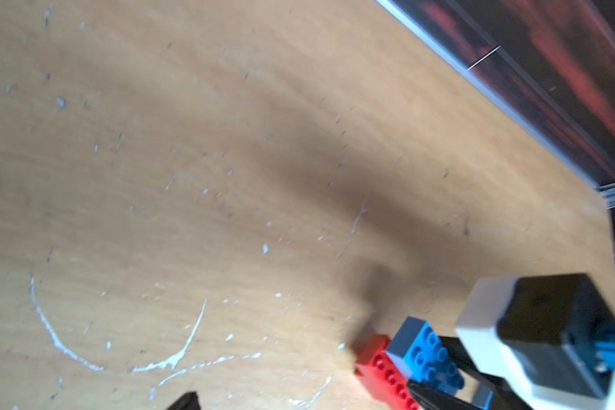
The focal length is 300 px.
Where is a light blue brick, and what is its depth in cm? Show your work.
Position in the image: (415, 350)
Opposite edges: (404, 376), (442, 347)
Span in pixels = sqrt((442 - 404)^2 + (376 - 347)^2) = 48 px
True span ≈ 3.5 cm
Depth = focal length * true span / span in pixels = 300 * 3.5 / 48 = 21.9 cm
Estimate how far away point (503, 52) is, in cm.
48.1
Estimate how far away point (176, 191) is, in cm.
23.1
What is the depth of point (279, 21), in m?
0.318
